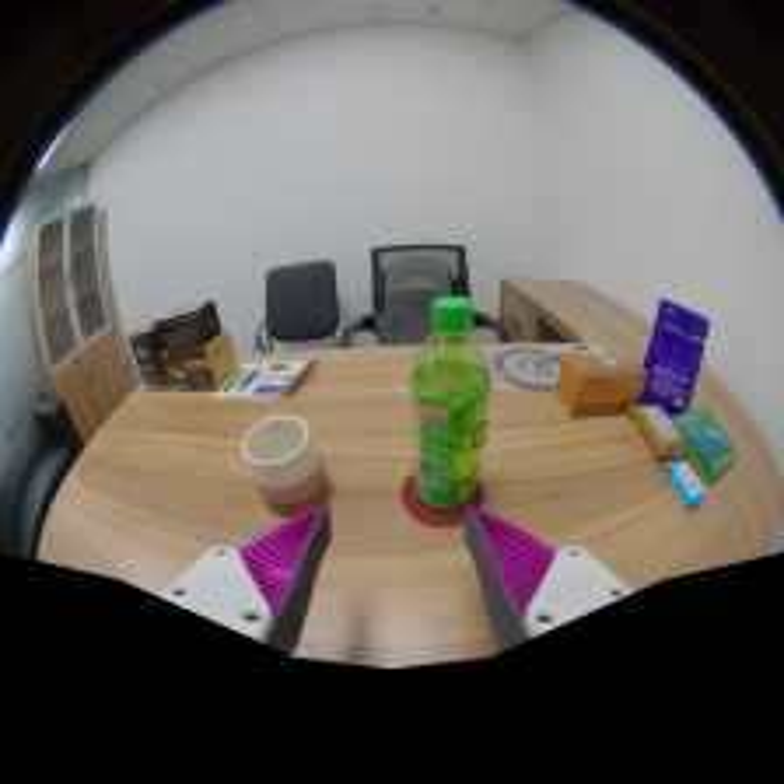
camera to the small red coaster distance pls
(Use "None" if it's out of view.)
Maybe 28.7 cm.

